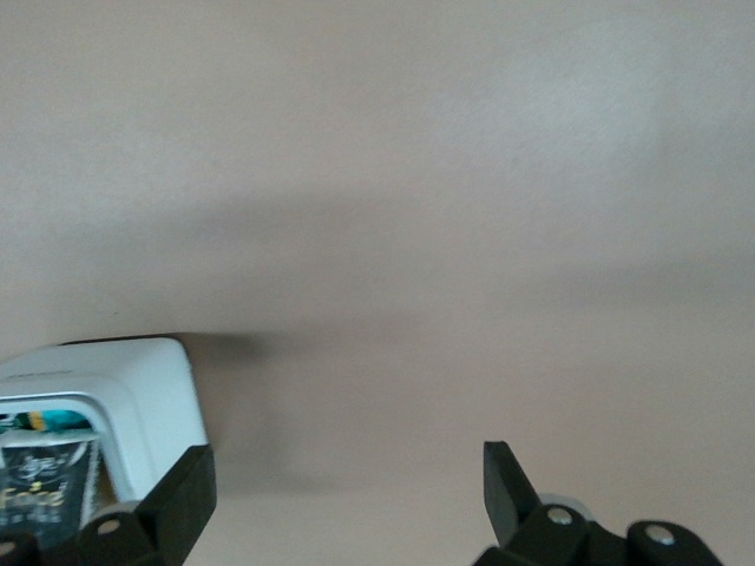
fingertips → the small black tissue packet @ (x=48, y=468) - 10 in
